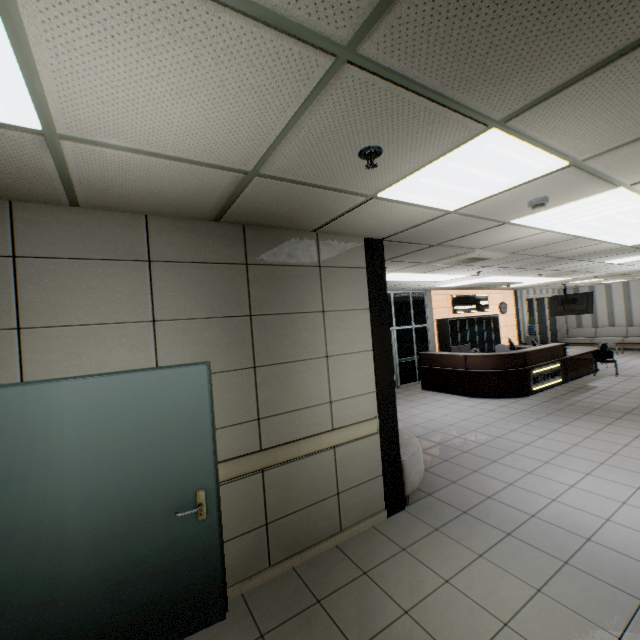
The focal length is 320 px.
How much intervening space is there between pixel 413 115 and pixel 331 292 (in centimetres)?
209

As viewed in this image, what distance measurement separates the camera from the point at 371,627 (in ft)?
7.89

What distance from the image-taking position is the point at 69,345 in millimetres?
2299

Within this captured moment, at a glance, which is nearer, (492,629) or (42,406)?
(42,406)

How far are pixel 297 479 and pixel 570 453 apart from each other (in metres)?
4.56

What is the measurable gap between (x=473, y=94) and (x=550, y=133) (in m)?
0.73

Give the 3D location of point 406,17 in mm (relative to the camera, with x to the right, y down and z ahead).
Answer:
(288, -1007, 1065)

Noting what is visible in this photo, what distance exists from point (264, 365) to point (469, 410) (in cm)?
640

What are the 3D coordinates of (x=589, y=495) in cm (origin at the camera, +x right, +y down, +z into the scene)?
(325, 212, 386)

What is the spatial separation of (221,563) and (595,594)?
2978mm

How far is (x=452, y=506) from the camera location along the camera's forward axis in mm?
3854

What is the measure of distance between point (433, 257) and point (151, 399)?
4655 millimetres

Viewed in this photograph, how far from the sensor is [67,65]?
115 cm

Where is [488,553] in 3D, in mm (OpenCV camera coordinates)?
(1610, 2230, 3057)

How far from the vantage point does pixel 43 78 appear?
1.20 meters

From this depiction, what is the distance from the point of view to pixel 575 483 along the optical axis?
4148 mm

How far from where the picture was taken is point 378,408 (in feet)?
12.3

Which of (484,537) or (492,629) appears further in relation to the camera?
(484,537)

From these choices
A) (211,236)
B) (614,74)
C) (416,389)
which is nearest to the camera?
(614,74)

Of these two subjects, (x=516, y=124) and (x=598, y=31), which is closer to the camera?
(x=598, y=31)

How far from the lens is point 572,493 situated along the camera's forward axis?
12.9ft

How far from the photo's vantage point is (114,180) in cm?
199

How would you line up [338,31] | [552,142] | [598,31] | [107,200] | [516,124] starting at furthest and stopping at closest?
[107,200] → [552,142] → [516,124] → [598,31] → [338,31]
